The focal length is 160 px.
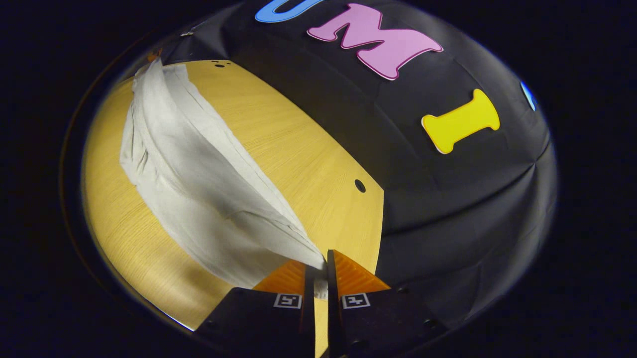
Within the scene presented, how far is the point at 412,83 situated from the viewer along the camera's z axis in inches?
12.91

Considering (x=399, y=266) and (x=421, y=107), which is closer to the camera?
(x=421, y=107)

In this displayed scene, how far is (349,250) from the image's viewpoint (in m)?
0.317

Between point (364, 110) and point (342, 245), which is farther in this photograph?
point (364, 110)

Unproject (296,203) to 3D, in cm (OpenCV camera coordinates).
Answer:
(-4.7, 4.5, 31.3)

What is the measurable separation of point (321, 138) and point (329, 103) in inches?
5.96

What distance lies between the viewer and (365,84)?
1.312ft

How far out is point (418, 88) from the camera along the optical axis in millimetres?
330

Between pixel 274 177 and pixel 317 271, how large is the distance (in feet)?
0.817

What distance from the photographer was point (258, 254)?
12.9 cm

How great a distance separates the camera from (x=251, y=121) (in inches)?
14.92

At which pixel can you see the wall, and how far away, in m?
(448, 199), 0.487 m

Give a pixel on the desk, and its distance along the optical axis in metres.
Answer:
(298, 149), 0.429 metres

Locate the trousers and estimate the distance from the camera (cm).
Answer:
(199, 189), 13.5 cm

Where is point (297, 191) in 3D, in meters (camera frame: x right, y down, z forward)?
(-0.048, 0.020, 0.333)

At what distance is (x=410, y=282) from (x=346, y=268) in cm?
61.6

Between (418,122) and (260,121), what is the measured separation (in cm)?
48.1

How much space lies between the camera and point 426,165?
478 millimetres

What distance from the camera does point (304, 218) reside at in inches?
11.86

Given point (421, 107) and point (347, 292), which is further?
point (421, 107)
